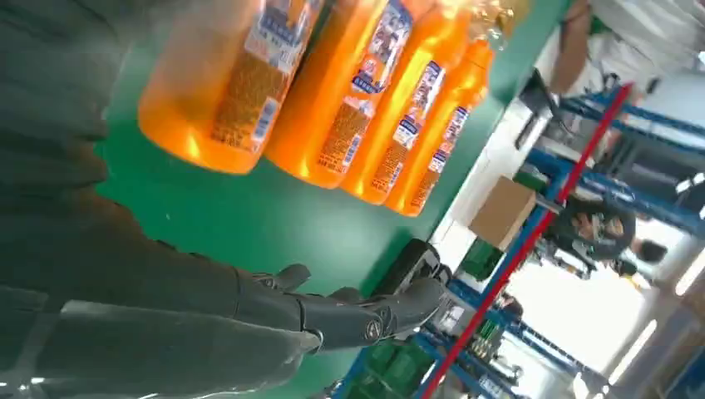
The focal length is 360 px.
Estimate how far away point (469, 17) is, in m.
0.419
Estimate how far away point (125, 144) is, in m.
0.252
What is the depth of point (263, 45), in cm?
22.3
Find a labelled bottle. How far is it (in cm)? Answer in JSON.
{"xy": [463, 91], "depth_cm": 49.5}
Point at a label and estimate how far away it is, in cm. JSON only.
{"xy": [410, 126], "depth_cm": 41.7}
